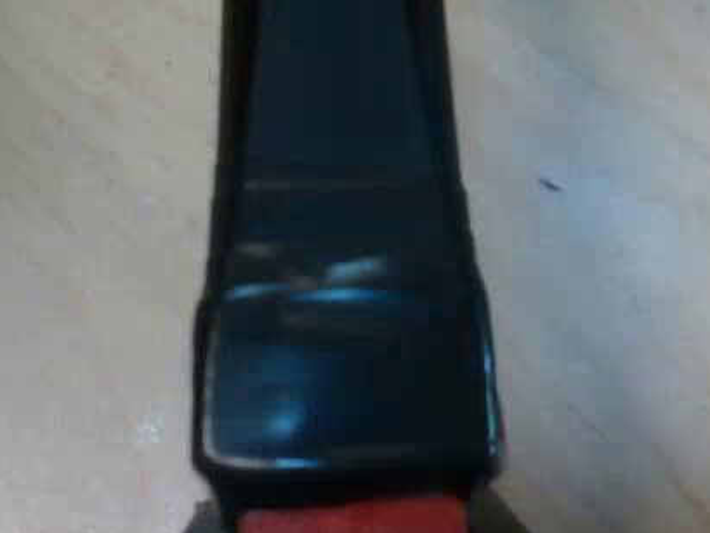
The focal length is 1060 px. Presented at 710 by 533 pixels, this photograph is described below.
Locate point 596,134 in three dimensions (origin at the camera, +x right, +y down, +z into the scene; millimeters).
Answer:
(42, -23, 188)

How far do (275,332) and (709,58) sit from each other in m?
0.132

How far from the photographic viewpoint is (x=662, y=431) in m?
0.171

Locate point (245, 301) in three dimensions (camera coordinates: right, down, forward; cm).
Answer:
(-0.9, 0.3, 8.9)

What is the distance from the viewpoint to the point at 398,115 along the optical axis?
96 mm

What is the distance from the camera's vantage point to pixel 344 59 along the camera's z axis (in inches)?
3.81

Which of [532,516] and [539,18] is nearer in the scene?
[532,516]

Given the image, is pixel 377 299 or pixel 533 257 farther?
pixel 533 257

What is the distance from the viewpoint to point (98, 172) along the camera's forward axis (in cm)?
18.7

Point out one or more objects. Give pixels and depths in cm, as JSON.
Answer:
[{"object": "handle", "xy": [344, 200], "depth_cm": 9.2}]

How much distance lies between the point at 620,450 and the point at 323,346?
0.315 ft

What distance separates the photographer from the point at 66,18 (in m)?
0.197

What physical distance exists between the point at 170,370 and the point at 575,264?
7.0cm

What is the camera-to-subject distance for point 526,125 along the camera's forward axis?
189mm

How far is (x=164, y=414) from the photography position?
173mm

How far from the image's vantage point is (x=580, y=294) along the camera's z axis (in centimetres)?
17.9
